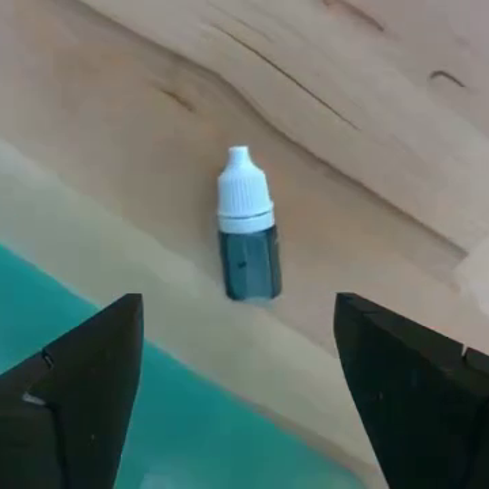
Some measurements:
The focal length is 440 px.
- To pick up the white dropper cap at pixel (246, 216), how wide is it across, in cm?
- 1.5 cm
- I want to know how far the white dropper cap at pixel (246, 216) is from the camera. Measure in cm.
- 13.2 cm
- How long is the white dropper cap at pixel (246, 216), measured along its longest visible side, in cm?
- 2.6 cm
